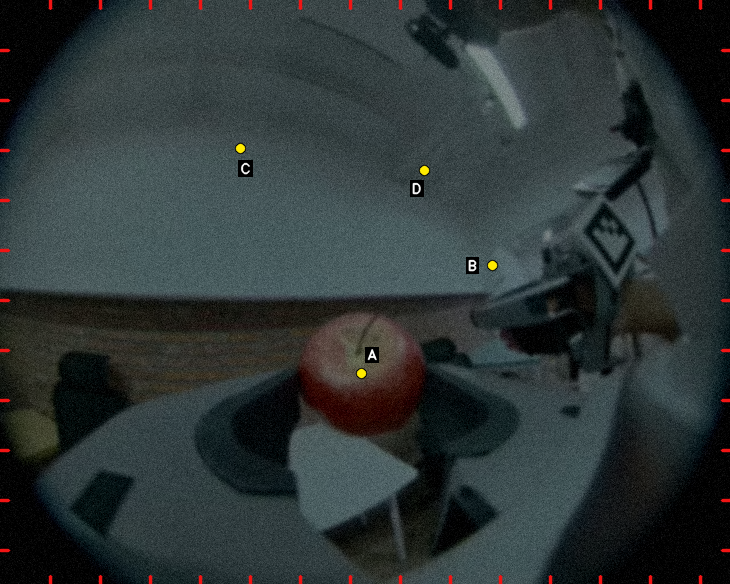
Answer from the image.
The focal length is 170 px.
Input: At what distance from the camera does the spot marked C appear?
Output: 816 mm.
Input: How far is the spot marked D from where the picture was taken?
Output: 1900 mm.
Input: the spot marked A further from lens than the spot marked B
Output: No.
